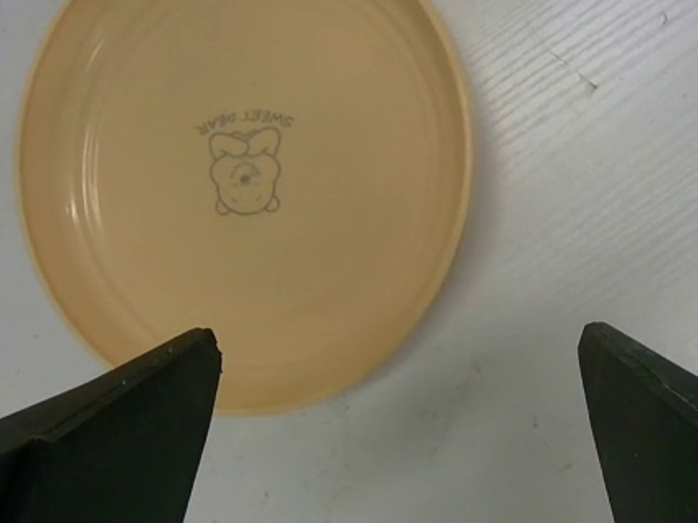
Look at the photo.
| camera proximity pixel (697,116) vs pixel (33,195) | pixel (697,116) |
| distance from camera to pixel (368,487) (meters) | 0.297 |
| estimated depth of pixel (436,213) (meters) | 0.245 |
| depth of pixel (233,33) (meters) | 0.272 |
| pixel (510,393) depth from viewpoint (meters) | 0.274 |
| pixel (289,174) z-depth (meters) | 0.271 |
